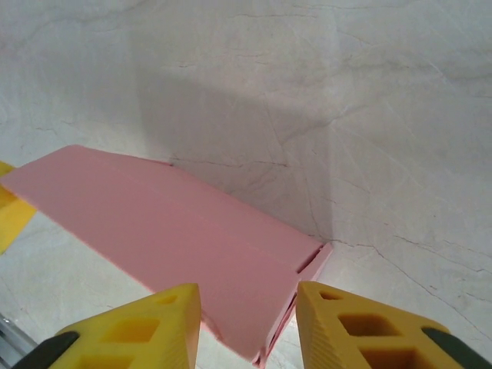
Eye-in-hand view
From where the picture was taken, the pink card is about 138 millimetres away.
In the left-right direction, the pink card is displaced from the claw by 33 millimetres to the left.
